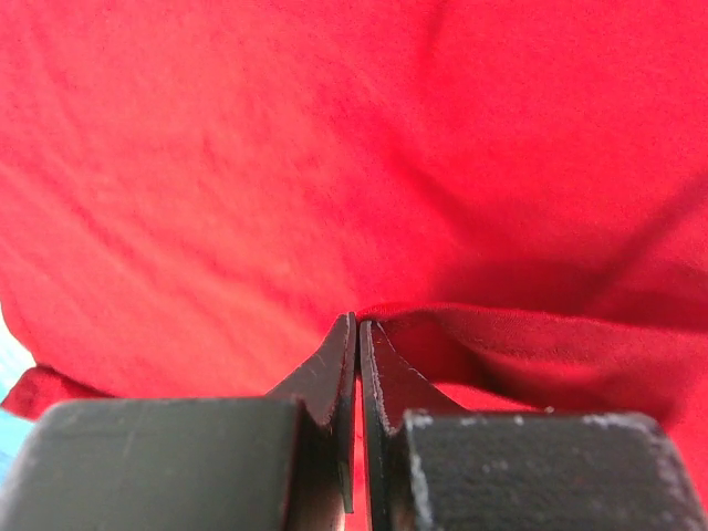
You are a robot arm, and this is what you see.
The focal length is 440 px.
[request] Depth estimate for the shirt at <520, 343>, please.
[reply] 0.18 m
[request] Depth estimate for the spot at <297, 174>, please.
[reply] 0.20 m
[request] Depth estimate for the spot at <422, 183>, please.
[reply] 0.17 m
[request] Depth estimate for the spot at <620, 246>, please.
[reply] 0.15 m
